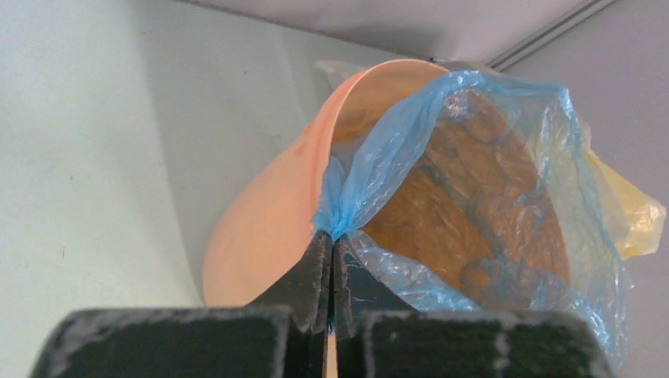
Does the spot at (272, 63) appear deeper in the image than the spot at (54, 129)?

Yep

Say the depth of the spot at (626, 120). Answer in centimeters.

70.1 cm

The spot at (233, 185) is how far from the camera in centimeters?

42.8 cm

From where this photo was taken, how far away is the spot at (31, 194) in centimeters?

32.1 cm

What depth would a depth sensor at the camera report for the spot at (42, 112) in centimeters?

34.6 cm

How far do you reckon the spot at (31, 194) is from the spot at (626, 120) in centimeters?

88.6 cm

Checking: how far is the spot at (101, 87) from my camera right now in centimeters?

38.2 cm

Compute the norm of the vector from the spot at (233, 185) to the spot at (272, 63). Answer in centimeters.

19.1 cm

